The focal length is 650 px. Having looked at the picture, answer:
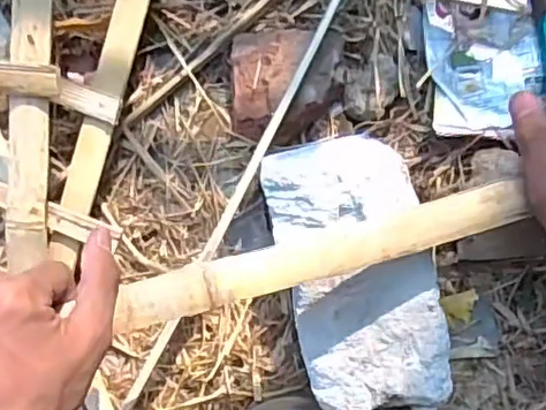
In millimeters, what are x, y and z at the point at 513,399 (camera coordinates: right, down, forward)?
(188, 151, 487)

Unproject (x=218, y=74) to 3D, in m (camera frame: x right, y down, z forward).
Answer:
(-0.043, -0.101, 0.522)

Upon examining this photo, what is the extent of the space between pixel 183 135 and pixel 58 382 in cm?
23.7

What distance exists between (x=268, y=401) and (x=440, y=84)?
28.0cm

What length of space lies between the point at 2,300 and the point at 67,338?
3.8cm

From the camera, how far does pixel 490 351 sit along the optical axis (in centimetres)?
49.0

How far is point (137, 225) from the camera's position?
1.686 ft

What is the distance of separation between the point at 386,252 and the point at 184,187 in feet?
0.610

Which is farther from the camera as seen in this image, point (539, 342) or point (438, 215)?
point (539, 342)

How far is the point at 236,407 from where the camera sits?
505 mm

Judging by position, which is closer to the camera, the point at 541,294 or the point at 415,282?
the point at 415,282

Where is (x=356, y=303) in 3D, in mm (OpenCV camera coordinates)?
(59, 69, 446)

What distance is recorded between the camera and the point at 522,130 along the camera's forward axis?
411mm

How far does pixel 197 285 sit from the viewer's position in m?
0.377

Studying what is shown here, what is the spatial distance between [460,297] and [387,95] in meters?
0.168

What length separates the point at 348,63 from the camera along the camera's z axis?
1.704ft

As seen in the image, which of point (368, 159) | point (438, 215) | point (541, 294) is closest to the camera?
point (438, 215)

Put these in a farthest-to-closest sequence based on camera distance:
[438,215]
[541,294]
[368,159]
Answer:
[541,294] > [368,159] > [438,215]

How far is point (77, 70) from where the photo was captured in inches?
20.57

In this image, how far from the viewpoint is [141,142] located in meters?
0.512

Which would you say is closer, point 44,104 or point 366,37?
point 44,104

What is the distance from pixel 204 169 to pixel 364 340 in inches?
7.17

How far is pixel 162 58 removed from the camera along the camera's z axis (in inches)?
20.41
